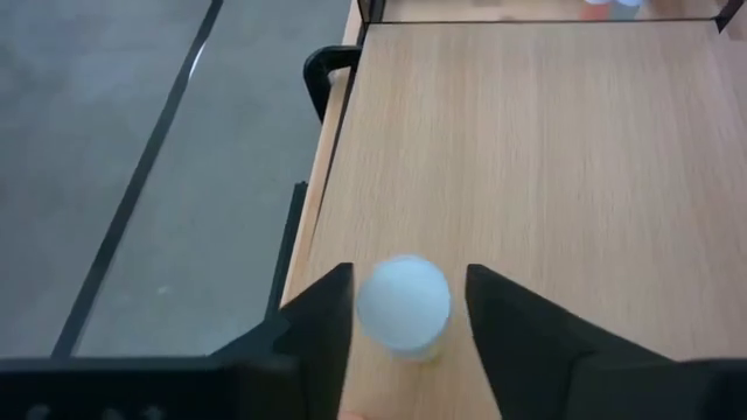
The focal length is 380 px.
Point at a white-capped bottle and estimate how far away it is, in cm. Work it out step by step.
Position in the image: (402, 306)
Endpoints: (390, 352), (417, 257)
Span in the image = sqrt((417 - 390)^2 + (352 - 257)^2) = 99 px
True span ≈ 2.6 cm
Distance = focal length * true span / span in the image = 380 * 2.6 / 99 = 10.0 cm
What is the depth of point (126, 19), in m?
1.987
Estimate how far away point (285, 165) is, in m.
1.428
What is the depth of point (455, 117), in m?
0.202
